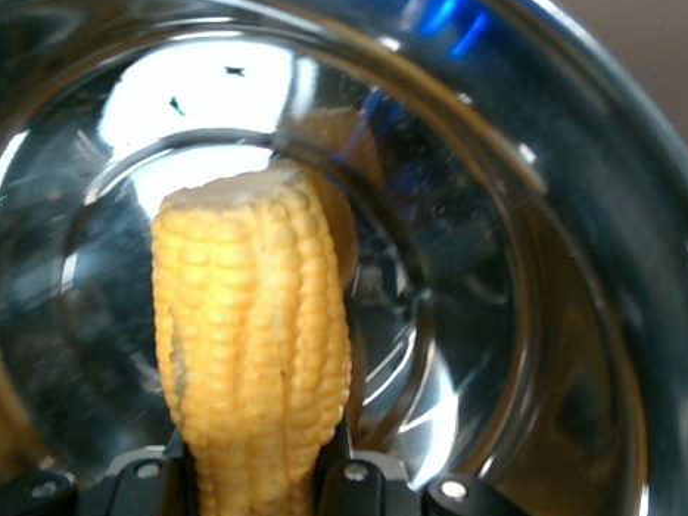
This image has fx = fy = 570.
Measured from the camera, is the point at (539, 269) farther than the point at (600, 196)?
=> Yes
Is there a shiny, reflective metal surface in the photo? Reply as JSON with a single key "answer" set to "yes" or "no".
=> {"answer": "yes"}
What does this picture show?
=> A gripper holds a piece of yellow corn on the cob over a shiny metal bowl or pot.
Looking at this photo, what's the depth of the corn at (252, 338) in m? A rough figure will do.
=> ~0.11 m
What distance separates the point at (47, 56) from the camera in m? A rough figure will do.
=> ~0.14 m
